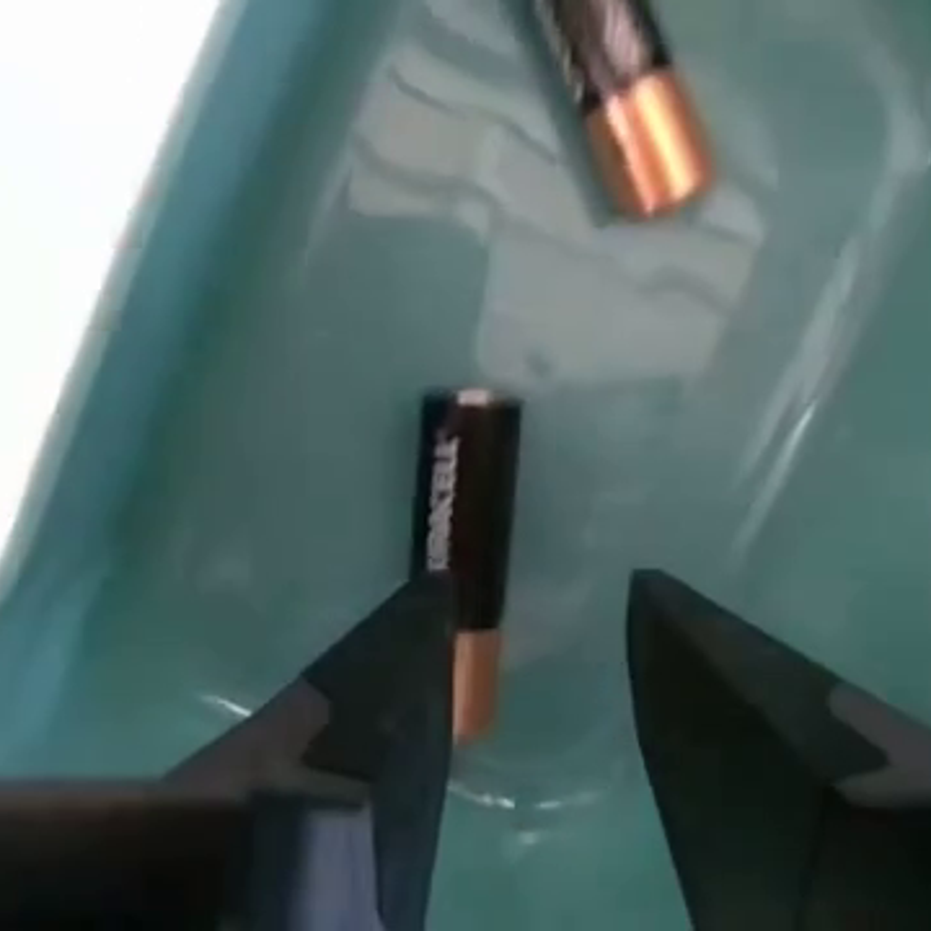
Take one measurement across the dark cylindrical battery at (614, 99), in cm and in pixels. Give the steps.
Physical size ≈ 1.3 cm
Edges: (580, 113), (677, 76)
Size in the image = √((677 − 580)² + (113 − 76)²) = 104 px
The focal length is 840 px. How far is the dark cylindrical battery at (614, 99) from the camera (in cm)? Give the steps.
Depth = focal length × physical size ÷ size in the image = 840 × 1.3 ÷ 104 = 10.5 cm
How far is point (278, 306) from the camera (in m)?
0.124
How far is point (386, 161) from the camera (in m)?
0.120
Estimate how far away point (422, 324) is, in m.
0.124
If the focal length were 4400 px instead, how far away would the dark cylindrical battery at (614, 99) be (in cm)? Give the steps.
Depth = focal length × physical size ÷ size in the image = 4400 × 1.3 ÷ 104 = 55.0 cm
